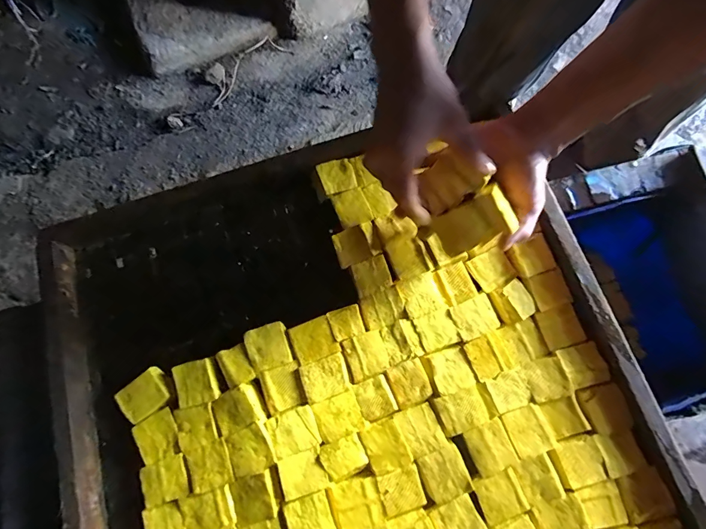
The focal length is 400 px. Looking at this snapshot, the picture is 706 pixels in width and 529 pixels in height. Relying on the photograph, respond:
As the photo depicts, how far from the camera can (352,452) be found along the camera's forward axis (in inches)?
16.13

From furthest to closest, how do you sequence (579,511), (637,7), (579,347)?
1. (579,347)
2. (579,511)
3. (637,7)

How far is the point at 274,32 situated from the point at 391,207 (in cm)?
89.6

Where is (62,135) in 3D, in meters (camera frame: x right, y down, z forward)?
(-0.815, -0.362, 1.129)

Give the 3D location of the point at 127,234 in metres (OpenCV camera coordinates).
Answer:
(-0.281, -0.037, 0.501)

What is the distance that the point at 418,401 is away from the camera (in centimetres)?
43.2

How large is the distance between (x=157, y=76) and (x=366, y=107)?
597 mm

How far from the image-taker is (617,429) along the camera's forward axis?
421 millimetres

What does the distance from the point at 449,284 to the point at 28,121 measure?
1.294 metres

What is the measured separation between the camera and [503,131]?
377 millimetres

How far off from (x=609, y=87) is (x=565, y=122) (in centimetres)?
4.0

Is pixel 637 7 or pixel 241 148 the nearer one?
pixel 637 7

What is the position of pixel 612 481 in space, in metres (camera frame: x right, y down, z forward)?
(0.263, 0.220, 0.408)

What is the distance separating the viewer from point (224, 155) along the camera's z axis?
3.612ft

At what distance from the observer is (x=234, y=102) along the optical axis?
1143 millimetres

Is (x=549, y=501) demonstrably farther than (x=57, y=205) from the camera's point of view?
No

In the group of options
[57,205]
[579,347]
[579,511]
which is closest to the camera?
[579,511]

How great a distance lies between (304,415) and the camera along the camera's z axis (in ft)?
1.379

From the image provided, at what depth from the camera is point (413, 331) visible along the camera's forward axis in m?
0.450

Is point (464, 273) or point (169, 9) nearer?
point (464, 273)

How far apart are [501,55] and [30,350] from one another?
3.990 feet

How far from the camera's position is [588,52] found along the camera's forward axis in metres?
0.345

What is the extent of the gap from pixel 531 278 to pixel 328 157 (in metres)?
0.281
